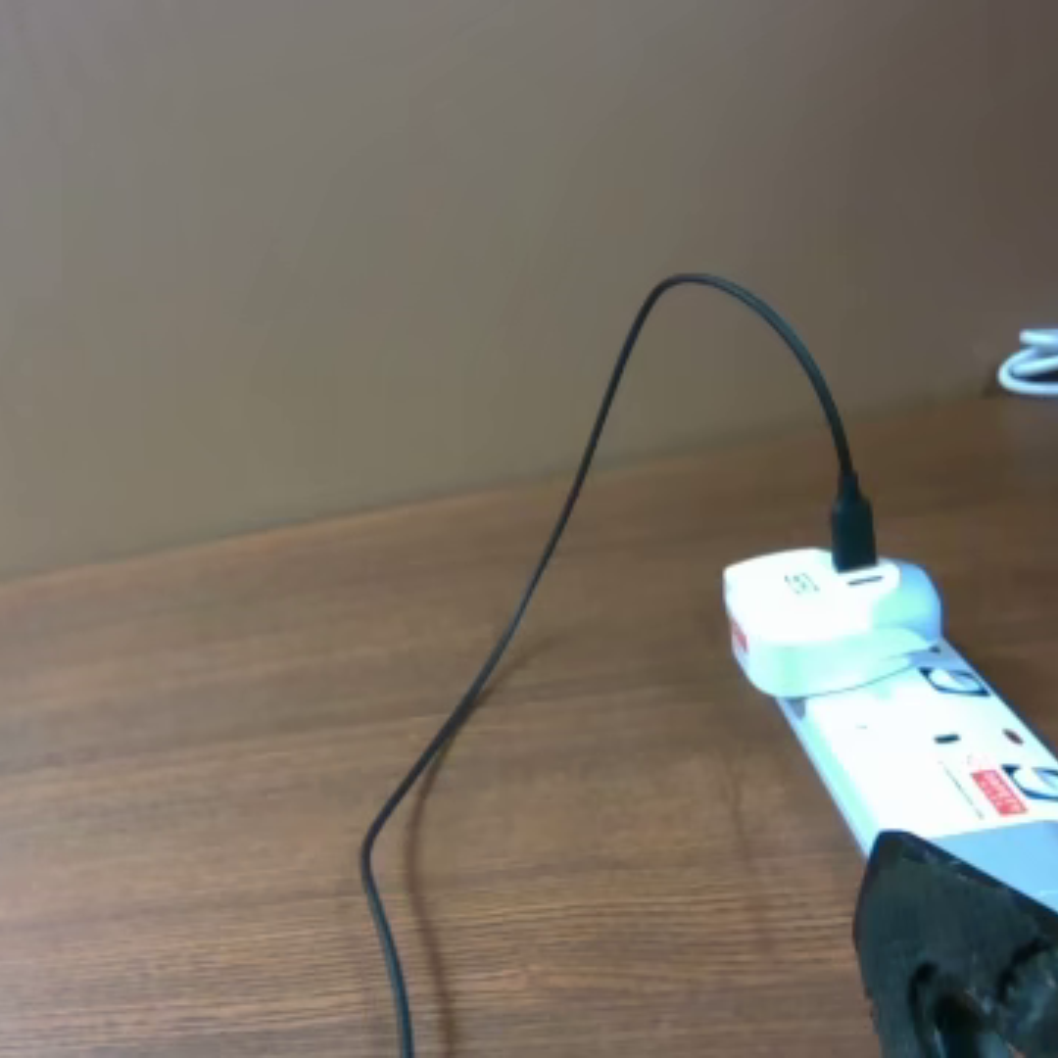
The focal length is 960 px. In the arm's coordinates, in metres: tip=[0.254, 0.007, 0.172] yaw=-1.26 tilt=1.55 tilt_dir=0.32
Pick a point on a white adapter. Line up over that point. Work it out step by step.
White adapter: at (830, 627)
Spot straight below the gripper: below the image
Offset right in the image: about 0.122 m
Offset up in the image: about 0.214 m
Image right, in the arm's axes = (cos(yaw), sin(yaw)) = (cos(-1.26), sin(-1.26)) = (0.306, -0.952)
Image up, in the arm's axes = (-sin(yaw), cos(yaw)) = (0.952, 0.306)
Move = offset right * image right + offset up * image up = 0.122 * (0.306, -0.952) + 0.214 * (0.952, 0.306) = (0.241, -0.051) m
New position = tip + move = (0.254, 0.007) + (0.241, -0.051) = (0.495, -0.044) m
Length of the move = sqrt(0.241^2 + (-0.051)^2) = 0.246 m
Lined up before moving (within 0.02 m)? 0.246 >= 0.02, so no
